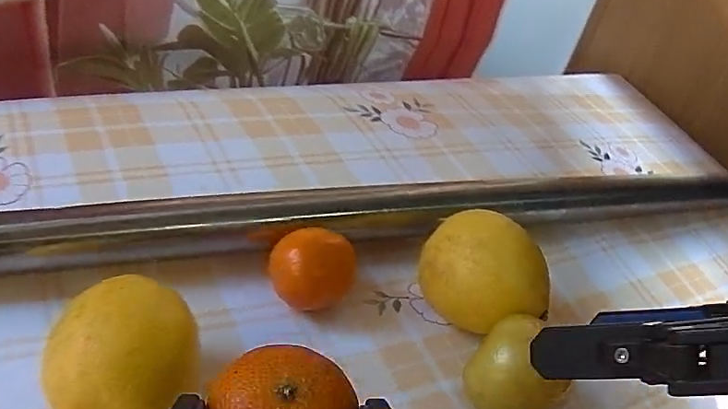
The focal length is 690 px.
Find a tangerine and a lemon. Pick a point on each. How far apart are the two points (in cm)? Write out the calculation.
Tangerine: pixel (282, 405), depth ~ 14.6 cm
Lemon: pixel (124, 343), depth ~ 21.4 cm
Offset in the image plane ~ 5.0 cm
Depth offset = 21.4 - 14.6 = 6.8 cm
Distance = sqrt(offset in the image plane**2 + depth offset**2) = sqrt(5.0**2 + 6.8**2) = 8.4 cm
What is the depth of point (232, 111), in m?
0.42
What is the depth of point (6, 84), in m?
0.66
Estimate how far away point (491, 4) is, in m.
0.75
